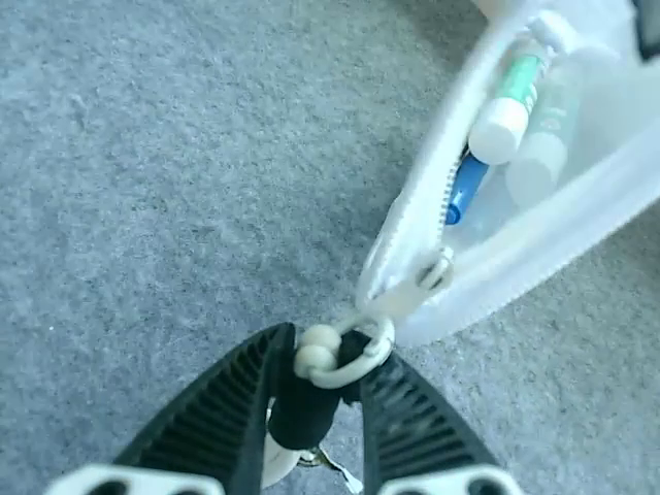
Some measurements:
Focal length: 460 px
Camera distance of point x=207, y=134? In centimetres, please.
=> 26.9 centimetres.
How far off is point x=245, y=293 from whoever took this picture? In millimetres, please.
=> 225 millimetres.
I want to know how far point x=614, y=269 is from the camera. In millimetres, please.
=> 329 millimetres.
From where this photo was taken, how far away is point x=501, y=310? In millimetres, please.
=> 274 millimetres.
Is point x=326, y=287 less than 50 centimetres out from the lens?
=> Yes.
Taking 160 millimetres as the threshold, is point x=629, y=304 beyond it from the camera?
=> Yes.
